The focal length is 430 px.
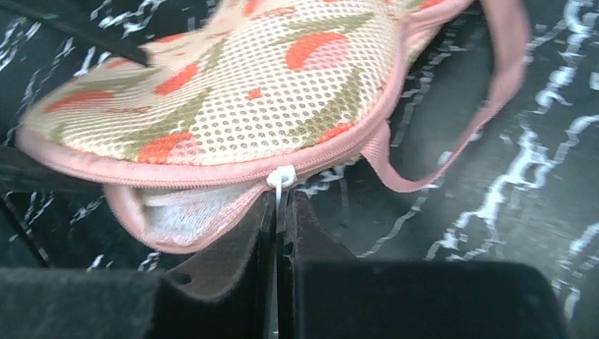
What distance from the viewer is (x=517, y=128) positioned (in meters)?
0.265

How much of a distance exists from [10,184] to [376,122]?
0.424 feet

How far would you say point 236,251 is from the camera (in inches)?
3.52

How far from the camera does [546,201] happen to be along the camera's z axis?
255mm

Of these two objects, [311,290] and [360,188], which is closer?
[311,290]

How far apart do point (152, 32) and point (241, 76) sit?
250 mm

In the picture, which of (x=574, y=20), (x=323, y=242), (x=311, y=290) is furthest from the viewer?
(x=574, y=20)

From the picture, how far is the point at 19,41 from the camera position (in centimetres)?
42.1

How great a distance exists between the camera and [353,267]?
36 millimetres

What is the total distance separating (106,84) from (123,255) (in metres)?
0.204

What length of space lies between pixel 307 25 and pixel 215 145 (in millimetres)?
68

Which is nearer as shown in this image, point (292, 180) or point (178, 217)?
point (292, 180)

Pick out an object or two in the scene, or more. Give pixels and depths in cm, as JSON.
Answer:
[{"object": "laundry bag", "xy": [299, 38], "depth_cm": 16.8}]

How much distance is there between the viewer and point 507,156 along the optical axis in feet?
0.869

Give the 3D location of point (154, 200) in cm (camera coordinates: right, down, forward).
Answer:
(-5.5, 1.2, 16.1)

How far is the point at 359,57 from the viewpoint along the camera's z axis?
16.1 centimetres

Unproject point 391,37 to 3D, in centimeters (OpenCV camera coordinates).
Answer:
(3.8, -5.5, 17.4)

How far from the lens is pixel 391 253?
28.2cm
